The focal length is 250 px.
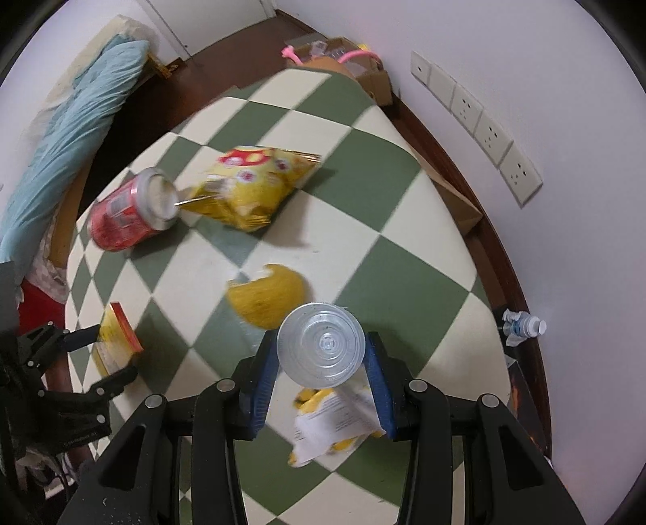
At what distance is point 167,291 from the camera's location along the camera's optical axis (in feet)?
0.68

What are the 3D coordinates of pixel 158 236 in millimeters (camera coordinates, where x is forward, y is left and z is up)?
(227, 183, 42)

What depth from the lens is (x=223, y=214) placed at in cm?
17.3

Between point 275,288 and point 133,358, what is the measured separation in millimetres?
166

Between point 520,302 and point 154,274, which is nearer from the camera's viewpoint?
point 154,274

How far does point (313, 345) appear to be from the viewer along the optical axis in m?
0.11

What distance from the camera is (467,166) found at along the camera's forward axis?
0.49 metres

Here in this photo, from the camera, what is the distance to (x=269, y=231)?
0.638ft

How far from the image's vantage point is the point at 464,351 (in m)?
0.15

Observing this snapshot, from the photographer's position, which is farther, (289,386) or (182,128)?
(182,128)

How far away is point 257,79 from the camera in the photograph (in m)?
1.00

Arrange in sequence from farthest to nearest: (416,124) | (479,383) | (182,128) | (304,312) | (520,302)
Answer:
(416,124)
(520,302)
(182,128)
(479,383)
(304,312)

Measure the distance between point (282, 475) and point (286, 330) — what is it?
0.462 ft

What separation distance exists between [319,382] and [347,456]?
0.09m

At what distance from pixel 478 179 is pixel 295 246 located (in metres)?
0.51

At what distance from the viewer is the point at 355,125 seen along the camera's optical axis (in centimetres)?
20.3

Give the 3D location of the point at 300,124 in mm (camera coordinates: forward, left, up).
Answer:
(215, 25, 148)

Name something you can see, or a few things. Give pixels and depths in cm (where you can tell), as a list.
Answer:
- yellow fruit peel (267, 301): 15.3 cm
- small bottle (523, 325): 39.9 cm
- cardboard box (347, 65)
- brown paper bag (456, 198): 40.7 cm
- clear plastic cup (321, 343)
- crumpled white-and-yellow wrapper (335, 424): 13.4 cm
